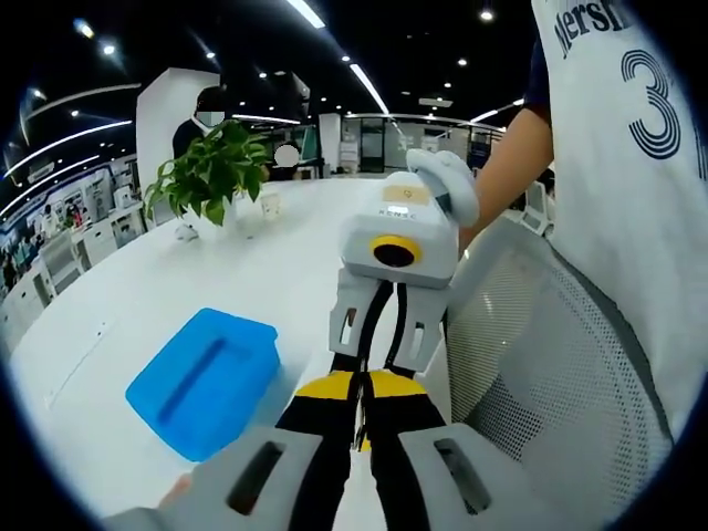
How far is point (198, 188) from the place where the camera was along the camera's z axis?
46.8 centimetres

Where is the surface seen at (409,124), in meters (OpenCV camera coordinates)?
(1.341, -3.655, 5.071)

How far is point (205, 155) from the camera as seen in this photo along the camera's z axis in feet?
1.498

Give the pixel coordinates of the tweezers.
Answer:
(360, 426)

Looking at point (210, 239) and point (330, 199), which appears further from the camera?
point (330, 199)

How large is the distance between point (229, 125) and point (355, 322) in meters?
0.641

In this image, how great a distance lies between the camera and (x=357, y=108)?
5.005 meters

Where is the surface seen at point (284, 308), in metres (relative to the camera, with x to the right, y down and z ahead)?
(-0.112, 0.063, 0.343)

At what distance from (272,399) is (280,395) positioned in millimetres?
10

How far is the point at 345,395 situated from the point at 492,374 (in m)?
0.219

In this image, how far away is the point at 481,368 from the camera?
0.769 ft

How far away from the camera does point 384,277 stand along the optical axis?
0.528ft

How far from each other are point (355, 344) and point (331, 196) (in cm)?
100.4

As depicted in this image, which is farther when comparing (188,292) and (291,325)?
(188,292)

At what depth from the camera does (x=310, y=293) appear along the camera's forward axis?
378mm

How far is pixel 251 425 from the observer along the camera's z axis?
17.3 cm

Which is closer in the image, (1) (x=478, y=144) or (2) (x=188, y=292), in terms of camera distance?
(2) (x=188, y=292)

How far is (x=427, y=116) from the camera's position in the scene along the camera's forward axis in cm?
494.0
